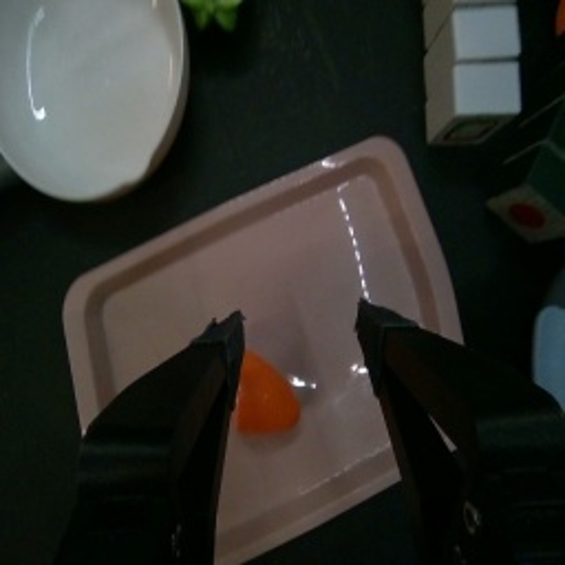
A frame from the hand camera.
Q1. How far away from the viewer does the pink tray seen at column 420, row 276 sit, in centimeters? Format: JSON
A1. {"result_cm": 20.8}

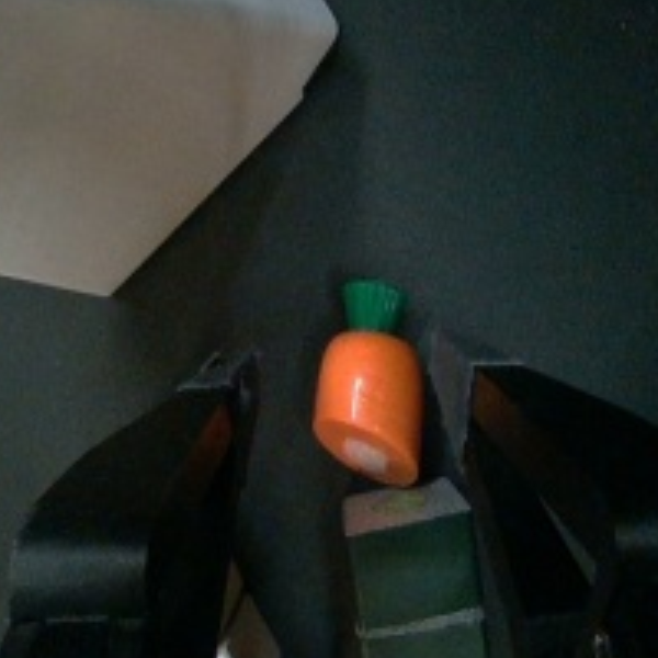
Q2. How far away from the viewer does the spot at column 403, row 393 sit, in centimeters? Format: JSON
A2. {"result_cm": 15.3}

